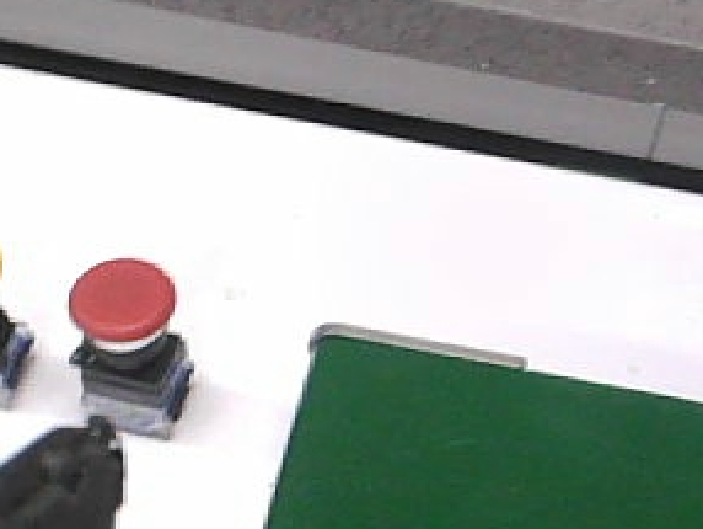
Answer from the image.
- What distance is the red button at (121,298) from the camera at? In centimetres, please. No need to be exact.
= 44
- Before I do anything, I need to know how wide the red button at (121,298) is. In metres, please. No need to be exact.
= 0.04
